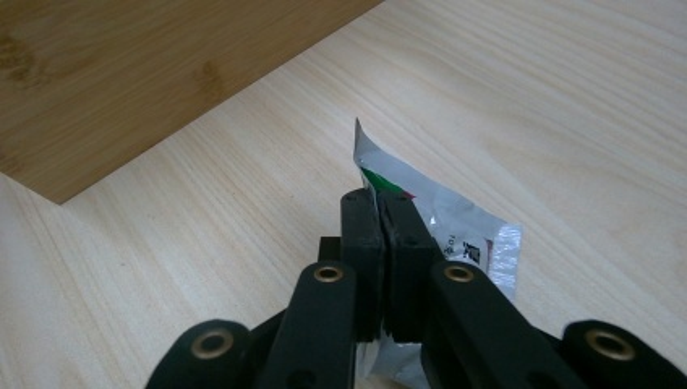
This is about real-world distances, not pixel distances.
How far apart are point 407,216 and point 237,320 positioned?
7.5cm

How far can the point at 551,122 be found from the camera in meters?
0.160

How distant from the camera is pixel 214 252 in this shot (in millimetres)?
137

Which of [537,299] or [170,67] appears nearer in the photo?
[537,299]

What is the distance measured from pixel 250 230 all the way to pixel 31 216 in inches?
3.77

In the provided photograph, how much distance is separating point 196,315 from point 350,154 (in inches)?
3.47

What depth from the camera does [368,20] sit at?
20.2 cm

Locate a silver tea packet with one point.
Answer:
[452, 226]

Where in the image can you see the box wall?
(122,73)

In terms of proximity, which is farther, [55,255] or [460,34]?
[460,34]

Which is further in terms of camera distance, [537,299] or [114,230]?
[114,230]

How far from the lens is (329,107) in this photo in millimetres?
171

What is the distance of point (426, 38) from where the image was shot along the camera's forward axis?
19.2 cm

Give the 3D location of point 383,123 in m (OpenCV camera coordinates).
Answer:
(0.019, -0.033, 0.164)

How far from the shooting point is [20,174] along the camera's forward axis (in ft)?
0.432

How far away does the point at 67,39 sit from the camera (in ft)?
0.377

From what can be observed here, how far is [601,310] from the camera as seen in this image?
0.395 feet

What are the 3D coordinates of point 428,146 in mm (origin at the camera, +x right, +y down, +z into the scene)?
(38, -21, 157)

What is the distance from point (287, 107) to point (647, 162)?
0.160 meters
